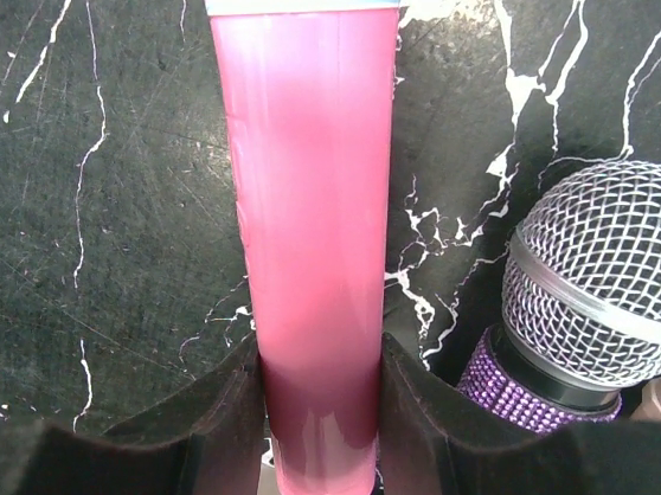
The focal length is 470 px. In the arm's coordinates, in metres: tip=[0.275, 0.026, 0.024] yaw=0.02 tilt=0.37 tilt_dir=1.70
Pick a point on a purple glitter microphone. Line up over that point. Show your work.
Purple glitter microphone: at (604, 282)
Where the gripper would land: (322, 343)
Gap right in the picture ≈ 0.063 m
Gap up in the picture ≈ 0.041 m
Picture right, in the arm's axes = (cos(yaw), sin(yaw)) = (cos(0.02), sin(0.02)) = (1.000, 0.020)
Picture up, in the arm's axes = (-sin(yaw), cos(yaw)) = (-0.020, 1.000)
Move = gap right · picture right + gap up · picture up = 0.063 · (1.000, 0.020) + 0.041 · (-0.020, 1.000) = (0.062, 0.042) m
New position = tip + move = (0.275, 0.026) + (0.062, 0.042) = (0.337, 0.068) m
Length of the move = √(0.062² + 0.042²) = 0.075 m
Already lined up (within 0.02 m)? 0.075 ≥ 0.02, so no
